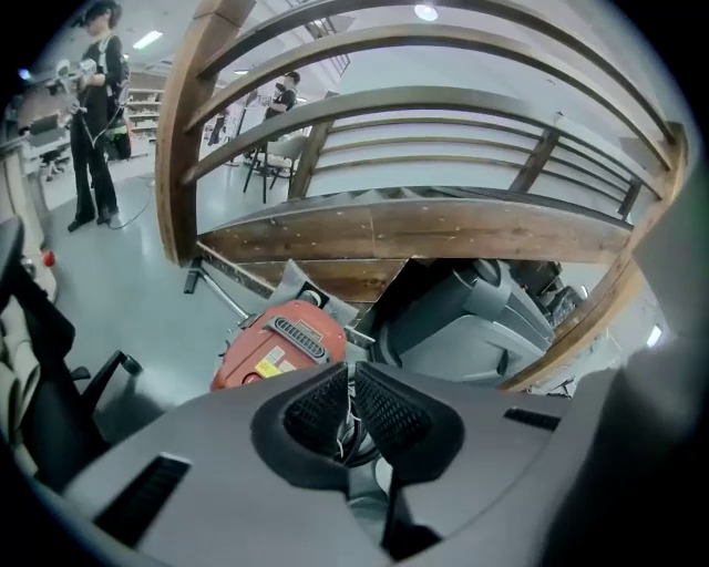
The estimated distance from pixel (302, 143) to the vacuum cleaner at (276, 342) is 1.98 m.
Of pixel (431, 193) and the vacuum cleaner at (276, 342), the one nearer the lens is the vacuum cleaner at (276, 342).
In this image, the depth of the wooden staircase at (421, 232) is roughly 0.51 m.
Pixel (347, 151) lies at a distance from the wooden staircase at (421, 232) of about 1.61 m.
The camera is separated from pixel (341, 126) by 1.39 m.
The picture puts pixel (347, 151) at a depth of 1.53 m.
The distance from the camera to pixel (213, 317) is 0.64 m.
